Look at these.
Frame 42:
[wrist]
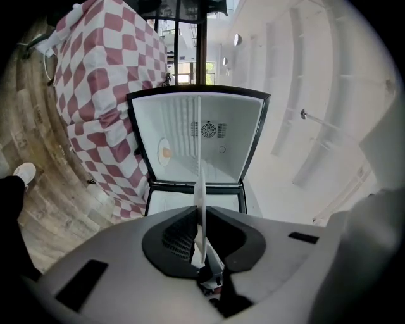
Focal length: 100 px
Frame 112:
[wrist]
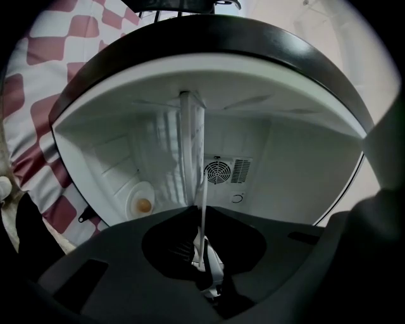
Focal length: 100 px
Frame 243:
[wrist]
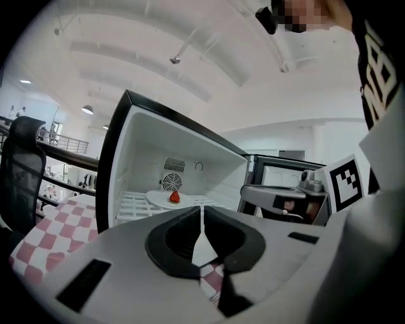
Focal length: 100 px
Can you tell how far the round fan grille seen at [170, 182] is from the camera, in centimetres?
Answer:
36.0
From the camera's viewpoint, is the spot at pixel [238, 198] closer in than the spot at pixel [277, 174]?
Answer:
No
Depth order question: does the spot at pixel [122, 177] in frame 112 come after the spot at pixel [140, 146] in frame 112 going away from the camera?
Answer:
No
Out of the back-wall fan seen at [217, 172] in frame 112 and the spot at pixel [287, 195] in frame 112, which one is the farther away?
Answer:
back-wall fan seen at [217, 172] in frame 112
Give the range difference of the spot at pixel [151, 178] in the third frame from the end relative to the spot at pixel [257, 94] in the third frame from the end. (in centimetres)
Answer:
22.4
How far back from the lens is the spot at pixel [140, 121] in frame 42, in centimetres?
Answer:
29.4
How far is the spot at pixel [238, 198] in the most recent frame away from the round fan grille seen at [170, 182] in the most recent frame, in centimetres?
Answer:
26.8
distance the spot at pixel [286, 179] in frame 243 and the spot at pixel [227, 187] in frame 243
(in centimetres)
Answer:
22.1
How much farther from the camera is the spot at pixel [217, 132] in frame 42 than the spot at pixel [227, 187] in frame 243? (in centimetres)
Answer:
14.0
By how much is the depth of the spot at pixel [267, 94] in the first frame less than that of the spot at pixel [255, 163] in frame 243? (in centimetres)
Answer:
8.6
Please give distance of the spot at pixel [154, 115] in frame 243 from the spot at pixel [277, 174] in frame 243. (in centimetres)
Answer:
37.7
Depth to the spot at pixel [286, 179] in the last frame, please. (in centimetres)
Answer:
25.5
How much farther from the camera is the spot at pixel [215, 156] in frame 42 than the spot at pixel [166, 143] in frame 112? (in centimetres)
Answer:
34.4
